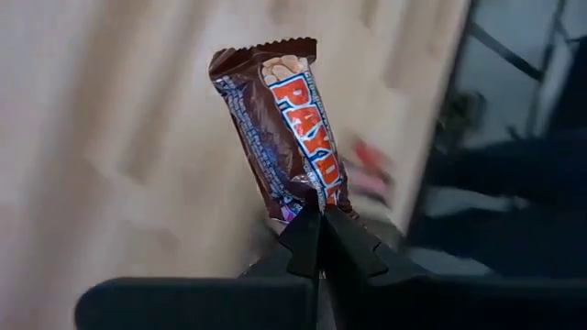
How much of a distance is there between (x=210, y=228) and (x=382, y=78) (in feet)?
0.899

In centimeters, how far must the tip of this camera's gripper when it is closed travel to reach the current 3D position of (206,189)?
21.6

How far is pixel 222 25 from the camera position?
300mm

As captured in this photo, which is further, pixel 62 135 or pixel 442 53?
pixel 442 53

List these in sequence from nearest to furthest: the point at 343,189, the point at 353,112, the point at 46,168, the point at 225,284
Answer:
1. the point at 225,284
2. the point at 343,189
3. the point at 46,168
4. the point at 353,112

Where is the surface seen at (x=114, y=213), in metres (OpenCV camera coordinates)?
(-0.167, 0.042, 0.271)

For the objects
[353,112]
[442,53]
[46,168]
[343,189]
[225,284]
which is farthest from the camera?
[442,53]

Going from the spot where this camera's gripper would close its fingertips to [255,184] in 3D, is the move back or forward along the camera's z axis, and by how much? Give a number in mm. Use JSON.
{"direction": "forward", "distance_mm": 210}

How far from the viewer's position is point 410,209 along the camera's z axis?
0.400 m

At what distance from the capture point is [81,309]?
0.036 meters

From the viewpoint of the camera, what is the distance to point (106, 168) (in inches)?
10.52

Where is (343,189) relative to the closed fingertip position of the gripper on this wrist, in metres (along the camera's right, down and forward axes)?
(0.008, -0.011, 0.001)

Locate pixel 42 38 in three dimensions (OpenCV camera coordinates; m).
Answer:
(-0.212, -0.109, 0.246)

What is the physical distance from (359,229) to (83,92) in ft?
0.927

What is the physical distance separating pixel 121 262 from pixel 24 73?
180 millimetres

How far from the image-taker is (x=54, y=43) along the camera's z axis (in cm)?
24.9

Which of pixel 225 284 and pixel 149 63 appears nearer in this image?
pixel 225 284

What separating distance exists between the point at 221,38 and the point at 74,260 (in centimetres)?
24.9

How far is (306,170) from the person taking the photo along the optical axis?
103mm

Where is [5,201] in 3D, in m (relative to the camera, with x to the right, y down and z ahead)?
(-0.238, 0.028, 0.241)

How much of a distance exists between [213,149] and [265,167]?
208 millimetres

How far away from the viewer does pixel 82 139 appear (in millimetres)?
259

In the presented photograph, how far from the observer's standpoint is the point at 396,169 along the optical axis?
388mm

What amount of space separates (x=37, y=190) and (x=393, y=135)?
0.376 metres

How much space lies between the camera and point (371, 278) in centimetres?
5.8

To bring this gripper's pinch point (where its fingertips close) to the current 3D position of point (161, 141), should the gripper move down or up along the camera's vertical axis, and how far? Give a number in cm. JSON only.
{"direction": "up", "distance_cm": 4.4}
